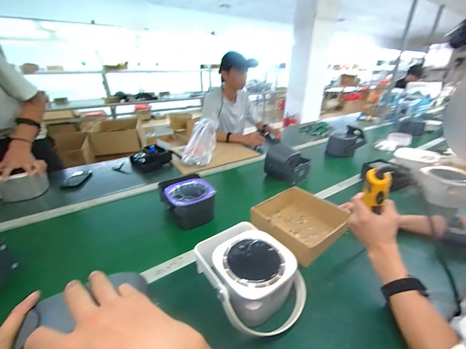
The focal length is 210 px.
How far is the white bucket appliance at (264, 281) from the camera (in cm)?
44.2
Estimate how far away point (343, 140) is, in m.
1.172
